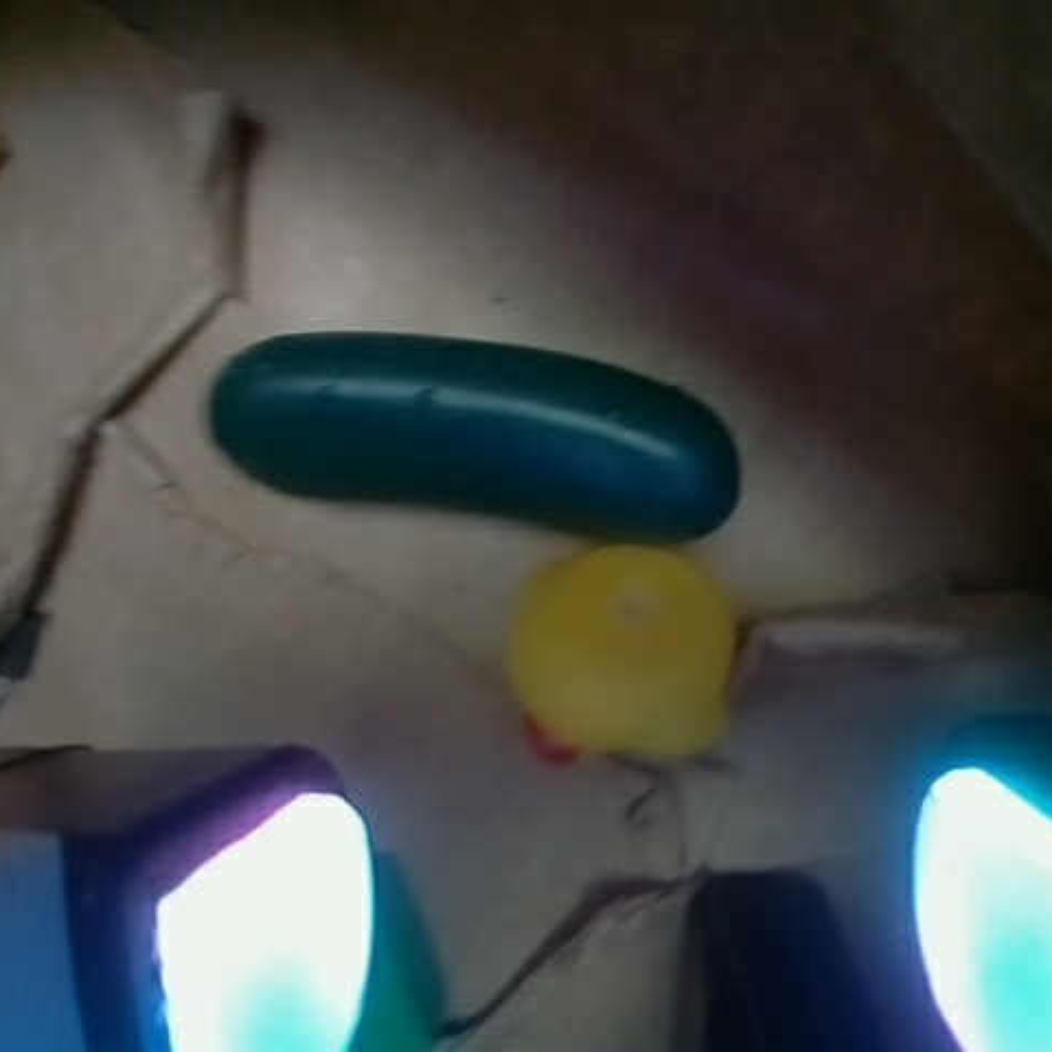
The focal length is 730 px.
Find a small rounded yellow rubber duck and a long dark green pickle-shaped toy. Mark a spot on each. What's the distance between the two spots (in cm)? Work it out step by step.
Small rounded yellow rubber duck: pixel (625, 654), depth ≈ 9.5 cm
Long dark green pickle-shaped toy: pixel (474, 432), depth ≈ 9.2 cm
Gap in the image plane ≈ 3.4 cm
Depth gap = 9.5 − 9.2 = 0.3 cm
Total distance = √(gap in the image plane² + depth gap²) = √(3.4² + 0.3²) = 3.4 cm
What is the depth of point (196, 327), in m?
0.11
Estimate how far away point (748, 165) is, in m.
0.10
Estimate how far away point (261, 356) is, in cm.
9.1
